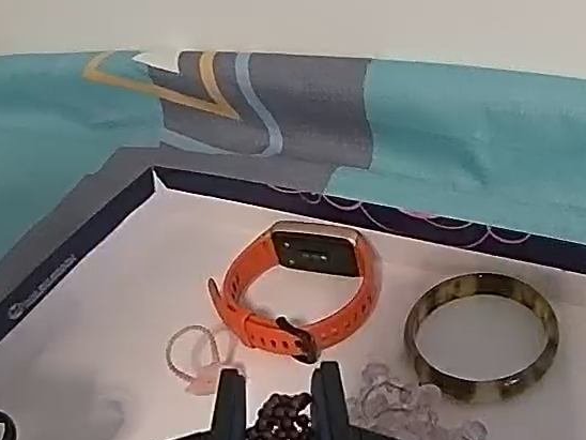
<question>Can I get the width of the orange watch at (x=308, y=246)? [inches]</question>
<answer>about 2.7 in</answer>
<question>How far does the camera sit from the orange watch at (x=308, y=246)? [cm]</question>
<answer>about 29.6 cm</answer>
